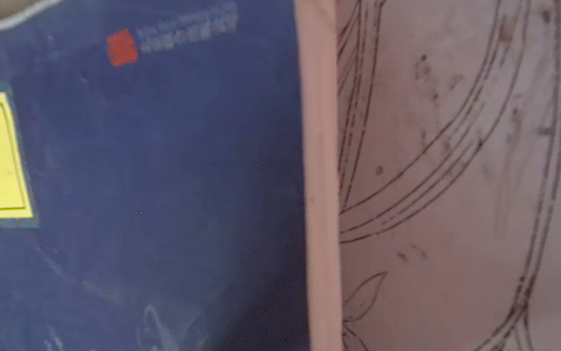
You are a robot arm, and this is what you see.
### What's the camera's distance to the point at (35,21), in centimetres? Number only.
8.9

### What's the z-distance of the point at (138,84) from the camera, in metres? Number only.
0.082

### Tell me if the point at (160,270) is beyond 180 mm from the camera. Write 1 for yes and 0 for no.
0

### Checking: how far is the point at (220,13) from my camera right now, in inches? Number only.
2.9

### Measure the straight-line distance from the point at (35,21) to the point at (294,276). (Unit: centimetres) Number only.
7.4

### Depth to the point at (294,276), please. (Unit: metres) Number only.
0.077

